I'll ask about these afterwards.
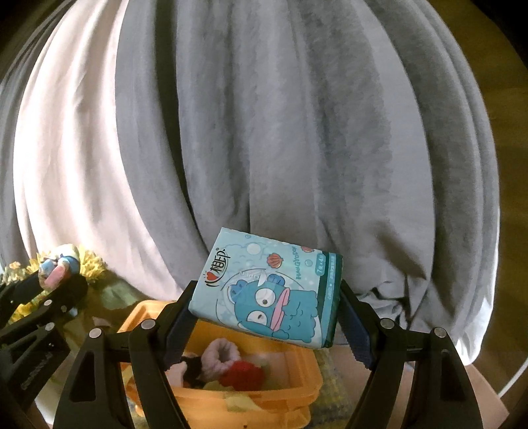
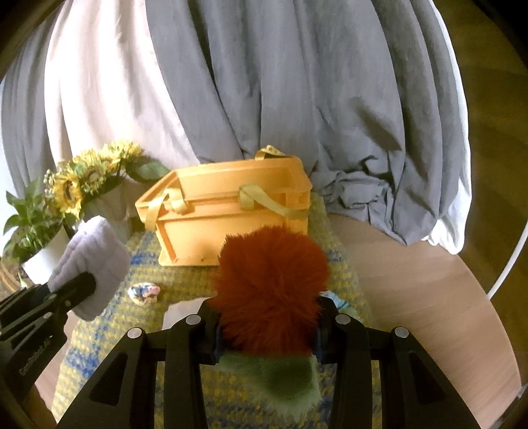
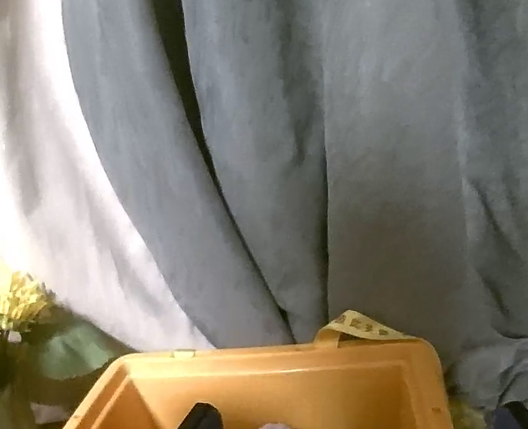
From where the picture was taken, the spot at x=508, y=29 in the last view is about twenty-three centimetres away.
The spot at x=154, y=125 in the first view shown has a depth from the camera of twenty-four centimetres.
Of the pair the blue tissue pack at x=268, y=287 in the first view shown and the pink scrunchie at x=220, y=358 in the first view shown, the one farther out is the pink scrunchie.
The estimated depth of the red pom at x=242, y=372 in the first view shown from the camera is twenty-six centimetres.
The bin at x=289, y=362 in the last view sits thirty centimetres from the camera.
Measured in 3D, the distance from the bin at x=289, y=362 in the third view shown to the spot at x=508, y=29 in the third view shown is thirty-three centimetres.
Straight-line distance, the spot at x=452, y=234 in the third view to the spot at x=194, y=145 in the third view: twenty-one centimetres.
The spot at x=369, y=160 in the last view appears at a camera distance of twenty-six centimetres.
